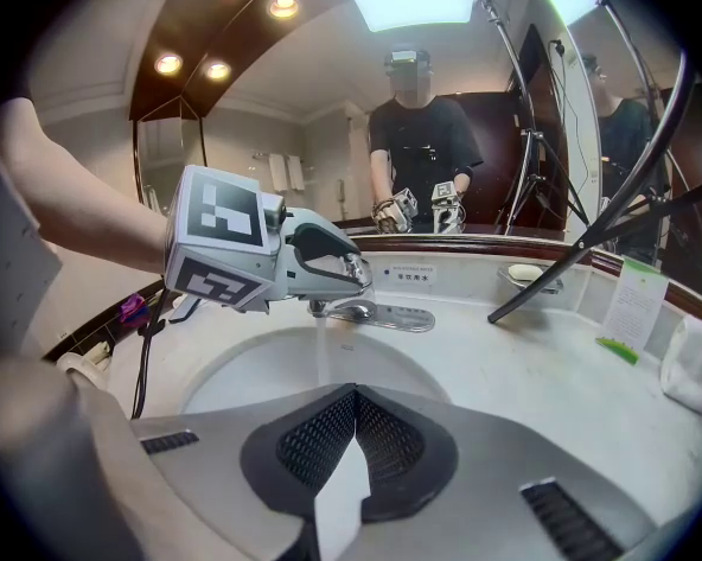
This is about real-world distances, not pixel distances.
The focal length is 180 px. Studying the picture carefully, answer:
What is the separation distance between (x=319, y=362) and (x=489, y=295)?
1.110 ft

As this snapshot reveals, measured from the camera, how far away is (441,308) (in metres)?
0.321

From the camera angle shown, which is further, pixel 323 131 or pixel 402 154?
pixel 323 131

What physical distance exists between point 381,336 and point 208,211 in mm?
273

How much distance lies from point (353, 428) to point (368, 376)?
0.143m

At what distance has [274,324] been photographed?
1.211ft

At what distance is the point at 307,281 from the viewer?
0.168 metres

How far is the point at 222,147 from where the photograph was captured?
108.9cm

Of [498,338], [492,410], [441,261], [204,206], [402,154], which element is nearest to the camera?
[204,206]

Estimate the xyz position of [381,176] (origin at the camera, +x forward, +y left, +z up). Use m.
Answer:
(0.801, -0.143, 0.508)

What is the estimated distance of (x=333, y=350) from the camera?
0.285 meters

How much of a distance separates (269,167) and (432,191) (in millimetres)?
1462

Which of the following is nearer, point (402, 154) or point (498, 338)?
point (498, 338)

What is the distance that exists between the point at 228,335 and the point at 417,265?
0.443m

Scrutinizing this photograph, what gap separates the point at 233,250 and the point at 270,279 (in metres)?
0.030

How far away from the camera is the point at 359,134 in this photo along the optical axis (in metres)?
1.717

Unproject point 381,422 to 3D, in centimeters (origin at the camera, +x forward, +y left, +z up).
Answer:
(7.5, -1.5, -7.2)

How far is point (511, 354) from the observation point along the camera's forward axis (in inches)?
7.39

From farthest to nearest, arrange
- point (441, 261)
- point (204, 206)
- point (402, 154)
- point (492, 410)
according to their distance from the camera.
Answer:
point (402, 154), point (441, 261), point (492, 410), point (204, 206)

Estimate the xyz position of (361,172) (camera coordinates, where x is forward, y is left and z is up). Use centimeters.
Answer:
(183.4, -10.5, 119.9)

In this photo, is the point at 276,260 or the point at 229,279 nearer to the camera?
the point at 229,279

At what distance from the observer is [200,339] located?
1.131ft

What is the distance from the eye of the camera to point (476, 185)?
1120 millimetres
